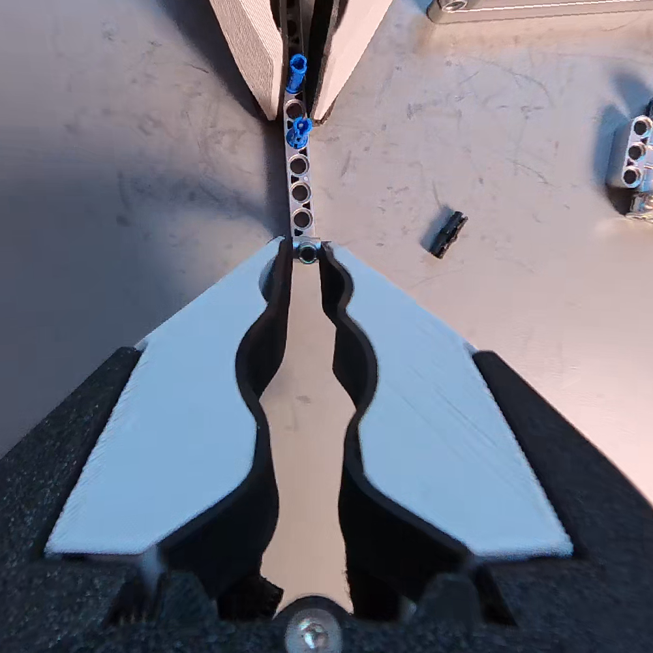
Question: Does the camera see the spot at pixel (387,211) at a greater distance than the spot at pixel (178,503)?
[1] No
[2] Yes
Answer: 2

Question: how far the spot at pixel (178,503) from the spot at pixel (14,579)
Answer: 2.0 cm

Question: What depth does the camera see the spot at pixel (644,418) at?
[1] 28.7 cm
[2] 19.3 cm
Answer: 2

